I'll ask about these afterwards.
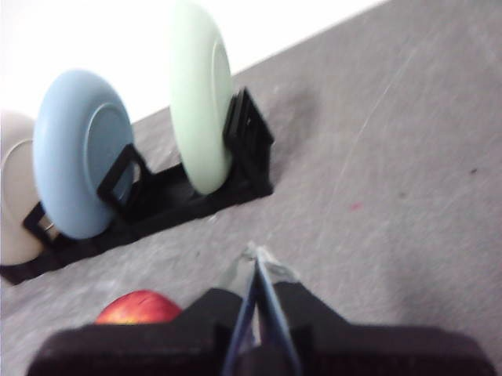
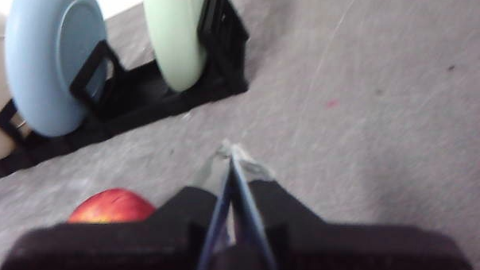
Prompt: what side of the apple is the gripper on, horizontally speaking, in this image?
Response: right

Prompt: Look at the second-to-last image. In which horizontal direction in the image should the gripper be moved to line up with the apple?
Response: left

